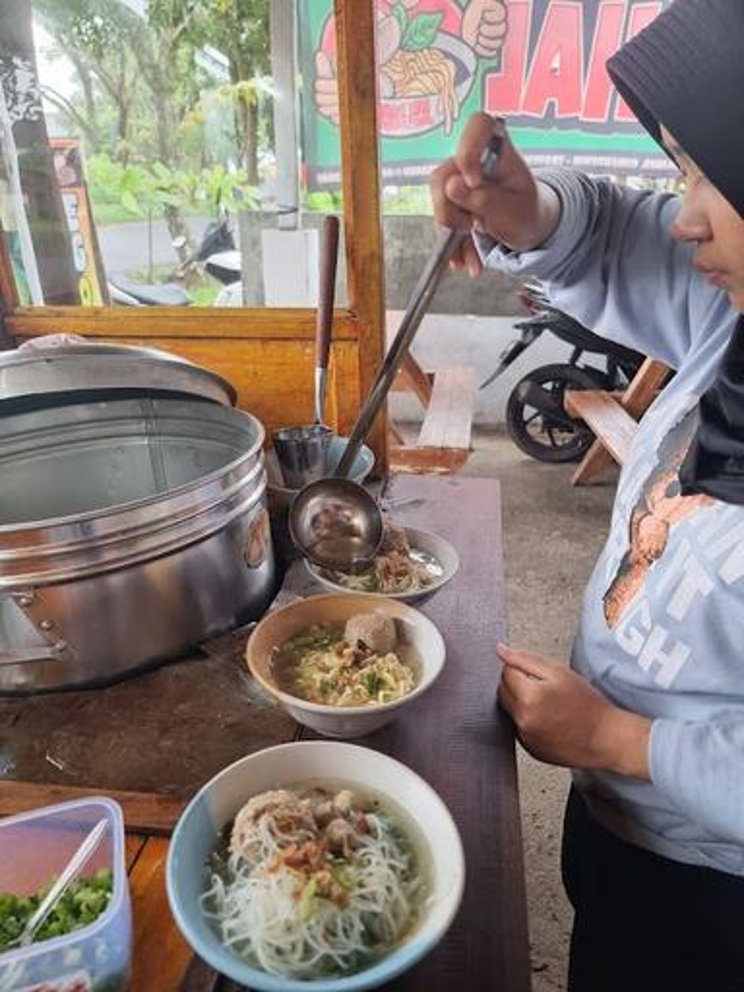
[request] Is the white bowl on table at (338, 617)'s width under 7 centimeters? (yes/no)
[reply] No.
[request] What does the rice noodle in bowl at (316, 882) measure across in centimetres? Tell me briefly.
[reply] 12.5 centimeters wide.
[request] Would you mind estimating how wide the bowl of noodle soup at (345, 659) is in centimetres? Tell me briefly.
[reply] Something like 14.7 centimeters.
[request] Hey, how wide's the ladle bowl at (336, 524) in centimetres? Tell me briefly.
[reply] The ladle bowl at (336, 524): about 9.3 centimeters.
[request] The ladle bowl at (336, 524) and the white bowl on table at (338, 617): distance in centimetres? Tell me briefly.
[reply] Looks like 14.3 centimeters.
